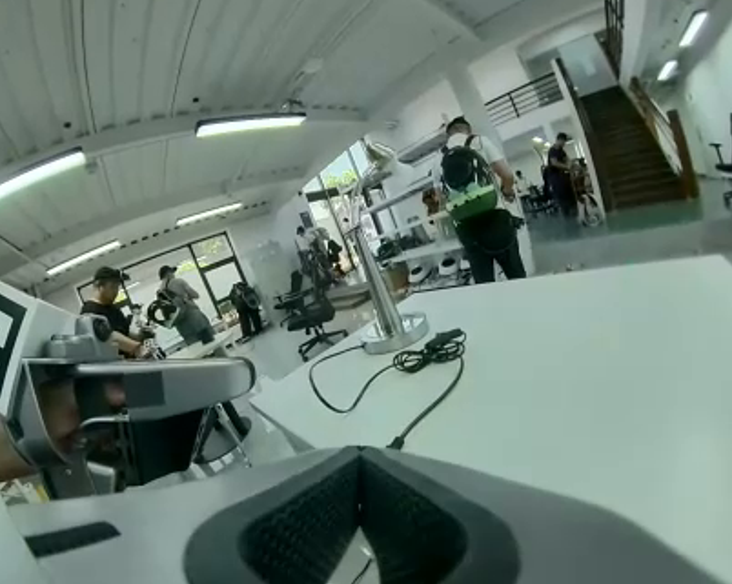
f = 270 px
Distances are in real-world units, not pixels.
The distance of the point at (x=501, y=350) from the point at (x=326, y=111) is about 13 feet.
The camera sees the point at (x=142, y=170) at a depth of 9 feet.
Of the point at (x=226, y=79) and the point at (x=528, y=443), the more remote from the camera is the point at (x=226, y=79).
